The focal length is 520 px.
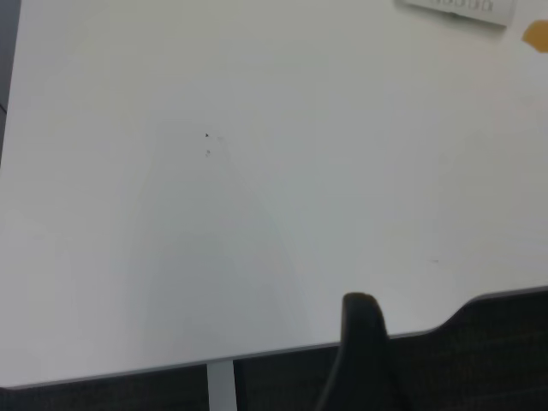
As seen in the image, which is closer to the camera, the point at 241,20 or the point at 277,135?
the point at 277,135

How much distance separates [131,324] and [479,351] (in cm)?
118.0

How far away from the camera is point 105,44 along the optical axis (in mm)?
631

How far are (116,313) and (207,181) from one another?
0.16 meters

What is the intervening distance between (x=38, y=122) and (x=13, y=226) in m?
0.13

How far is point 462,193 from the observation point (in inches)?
20.53

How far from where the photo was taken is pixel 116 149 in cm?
56.5

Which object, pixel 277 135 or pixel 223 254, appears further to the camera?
pixel 277 135

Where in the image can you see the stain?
(538, 33)

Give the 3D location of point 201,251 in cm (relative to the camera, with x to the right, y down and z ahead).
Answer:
(-7.6, 3.9, 50.9)

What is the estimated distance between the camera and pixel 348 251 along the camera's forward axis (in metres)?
0.50

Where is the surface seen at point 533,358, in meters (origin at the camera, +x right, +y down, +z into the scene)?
(0.672, 0.389, 1.402)

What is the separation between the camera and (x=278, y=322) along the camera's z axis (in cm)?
47.5

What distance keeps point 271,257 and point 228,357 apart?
10.0 cm

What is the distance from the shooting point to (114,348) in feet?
1.55

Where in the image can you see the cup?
(462, 6)

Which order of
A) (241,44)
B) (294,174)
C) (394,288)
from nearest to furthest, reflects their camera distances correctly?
(394,288)
(294,174)
(241,44)

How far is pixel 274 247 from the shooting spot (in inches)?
19.95

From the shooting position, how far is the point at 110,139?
570 millimetres
